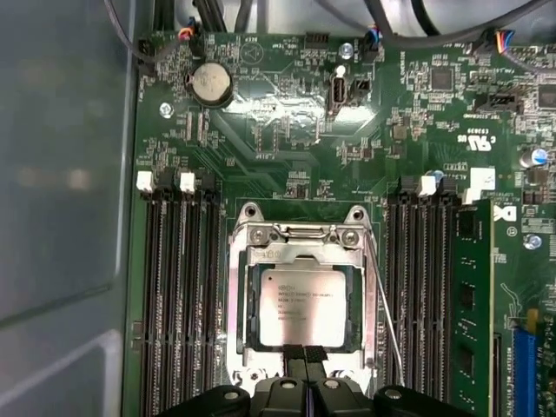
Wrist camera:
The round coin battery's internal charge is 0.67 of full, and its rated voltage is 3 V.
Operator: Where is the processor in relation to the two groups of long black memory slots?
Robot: The processor sits between the two groups of memory slots.
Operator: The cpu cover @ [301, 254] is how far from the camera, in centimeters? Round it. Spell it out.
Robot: Seventeen centimetres
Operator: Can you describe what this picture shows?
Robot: A black gripper is positioned over a green computer motherboard with a processor in a metal socket frame, black memory slots on both sides, a round coin battery and cables along the top.
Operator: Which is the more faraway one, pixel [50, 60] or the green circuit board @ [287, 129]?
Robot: The green circuit board @ [287, 129]
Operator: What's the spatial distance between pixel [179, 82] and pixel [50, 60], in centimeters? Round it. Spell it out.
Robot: Seven centimetres
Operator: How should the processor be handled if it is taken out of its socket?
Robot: Hold it by its edges and avoid touching the contacts underneath.
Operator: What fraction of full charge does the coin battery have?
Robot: The coin battery's charge is 0.67 of full.
